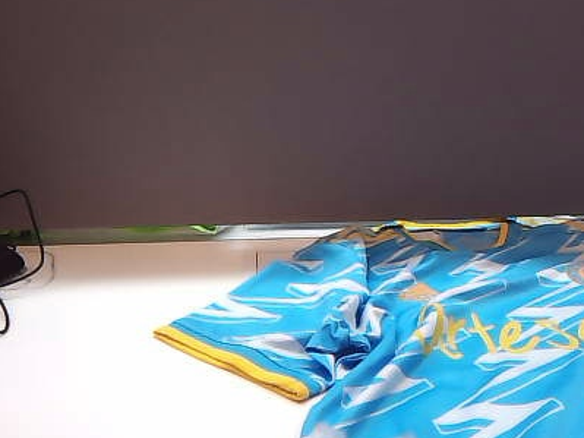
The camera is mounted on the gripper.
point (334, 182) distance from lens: 31 inches
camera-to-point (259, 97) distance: 29 inches
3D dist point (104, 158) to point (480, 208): 17 inches
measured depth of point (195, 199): 31 inches
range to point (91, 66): 28 inches
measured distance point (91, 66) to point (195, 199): 7 inches
